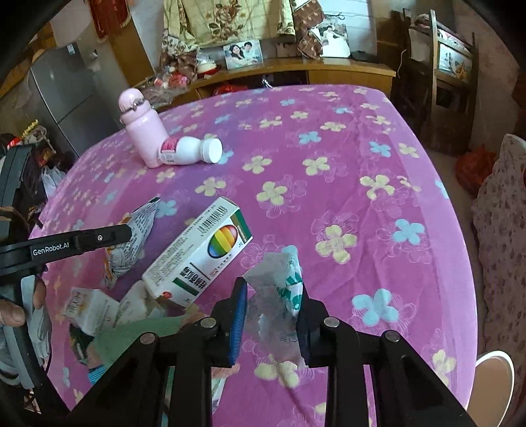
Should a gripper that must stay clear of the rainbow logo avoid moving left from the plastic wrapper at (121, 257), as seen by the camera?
No
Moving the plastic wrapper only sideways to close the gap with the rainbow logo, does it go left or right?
Right
